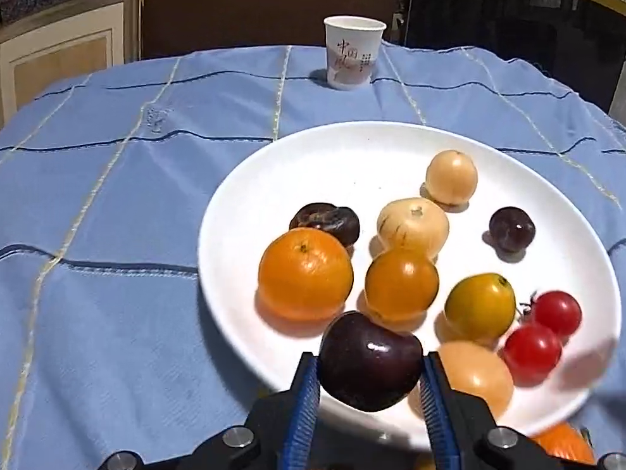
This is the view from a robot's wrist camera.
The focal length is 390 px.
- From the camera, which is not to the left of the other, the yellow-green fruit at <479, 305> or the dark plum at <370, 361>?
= the yellow-green fruit
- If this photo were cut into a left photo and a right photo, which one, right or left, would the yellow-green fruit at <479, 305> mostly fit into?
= right
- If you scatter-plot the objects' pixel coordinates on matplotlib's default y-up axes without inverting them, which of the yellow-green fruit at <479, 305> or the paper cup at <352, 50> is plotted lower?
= the paper cup
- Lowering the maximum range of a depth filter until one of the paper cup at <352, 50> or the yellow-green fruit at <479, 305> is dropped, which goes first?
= the paper cup
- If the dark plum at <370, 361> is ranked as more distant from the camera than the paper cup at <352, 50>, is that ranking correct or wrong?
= wrong
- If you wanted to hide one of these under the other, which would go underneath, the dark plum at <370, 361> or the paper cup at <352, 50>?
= the dark plum
